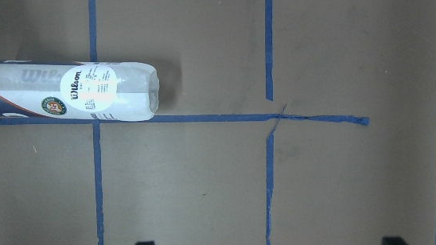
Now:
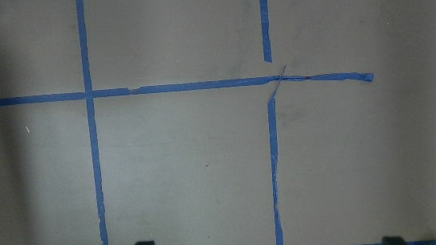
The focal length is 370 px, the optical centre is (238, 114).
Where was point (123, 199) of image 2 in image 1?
[122, 221]
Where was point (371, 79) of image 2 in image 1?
[366, 123]
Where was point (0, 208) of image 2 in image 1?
[3, 221]
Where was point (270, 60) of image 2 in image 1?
[271, 99]
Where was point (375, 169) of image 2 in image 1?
[365, 209]
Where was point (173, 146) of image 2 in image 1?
[173, 174]
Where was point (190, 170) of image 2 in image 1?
[188, 198]
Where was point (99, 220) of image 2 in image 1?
[98, 240]
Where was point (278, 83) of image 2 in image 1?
[277, 120]
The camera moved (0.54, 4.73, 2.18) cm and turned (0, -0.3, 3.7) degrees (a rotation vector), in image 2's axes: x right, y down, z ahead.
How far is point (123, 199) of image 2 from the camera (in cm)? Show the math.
In image 1: (122, 221)
Lens distortion: small
Corrected for the turn = (122, 221) rotated by (0, 0.3, -3.7) degrees = (131, 228)
Disparity in y = 228 - 199 = 29 px
Pixels from centre = 228 - 114 = 114 px
Depth = (focal length · move down - pixels from centre · move ahead) / disparity = (370 · 4.73 - 114 · 2.18) / 29 = (1750.1 - 248.52) / 29 = 1501.58 / 29 = 51.8 cm
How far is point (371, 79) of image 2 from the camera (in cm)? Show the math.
In image 1: (366, 123)
Lens distortion: small
Corrected for the turn = (366, 123) rotated by (0, 0.3, -3.7) degrees = (368, 115)
Disparity in y = 115 - 79 = 36 px
Pixels from centre = 115 - 114 = 1 px
Depth = (focal length · move down - pixels from centre · move ahead) / disparity = (370 · 4.73 - 1 · 2.18) / 36 = (1750.1 - 2.18) / 36 = 1747.92 / 36 = 48.6 cm
